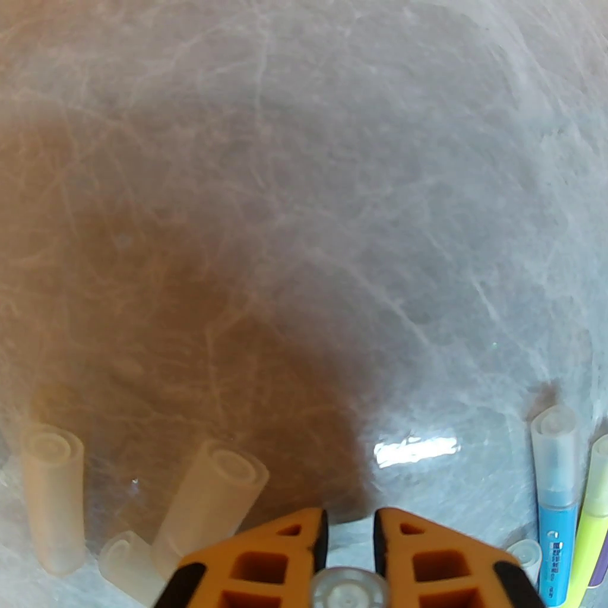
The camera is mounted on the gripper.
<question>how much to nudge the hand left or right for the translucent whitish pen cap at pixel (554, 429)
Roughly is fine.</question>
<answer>3 inches to the right</answer>
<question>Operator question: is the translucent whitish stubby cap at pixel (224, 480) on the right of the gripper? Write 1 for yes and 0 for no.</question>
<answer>0</answer>
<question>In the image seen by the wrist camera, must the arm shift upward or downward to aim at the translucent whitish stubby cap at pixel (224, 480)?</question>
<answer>up</answer>
